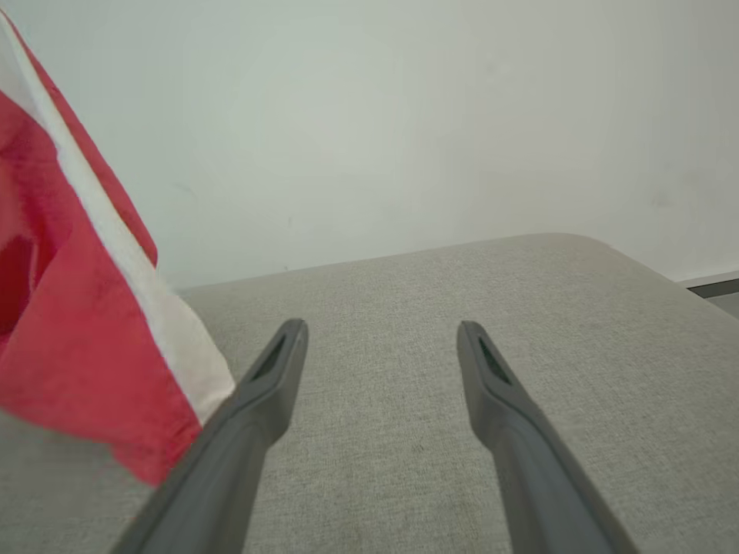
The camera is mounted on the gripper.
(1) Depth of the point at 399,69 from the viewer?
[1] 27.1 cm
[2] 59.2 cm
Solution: 2
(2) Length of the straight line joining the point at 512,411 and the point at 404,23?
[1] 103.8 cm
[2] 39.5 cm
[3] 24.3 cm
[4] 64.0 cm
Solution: 4
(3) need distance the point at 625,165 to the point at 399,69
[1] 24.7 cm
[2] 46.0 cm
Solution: 2
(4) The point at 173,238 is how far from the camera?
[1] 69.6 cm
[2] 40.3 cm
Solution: 1
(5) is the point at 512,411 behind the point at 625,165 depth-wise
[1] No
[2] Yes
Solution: 1
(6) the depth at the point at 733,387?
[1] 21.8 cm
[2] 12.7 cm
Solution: 1
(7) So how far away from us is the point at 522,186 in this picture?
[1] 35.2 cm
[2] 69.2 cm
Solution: 2
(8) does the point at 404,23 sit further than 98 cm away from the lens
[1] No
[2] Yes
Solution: 1
